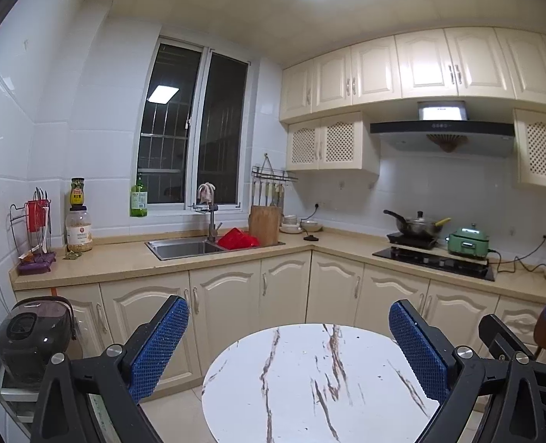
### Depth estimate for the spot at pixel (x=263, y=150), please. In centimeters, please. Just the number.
213.9

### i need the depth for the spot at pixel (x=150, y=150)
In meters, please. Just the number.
1.618

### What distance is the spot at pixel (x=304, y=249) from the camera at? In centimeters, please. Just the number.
162.9

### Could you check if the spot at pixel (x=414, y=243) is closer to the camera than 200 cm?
Yes.

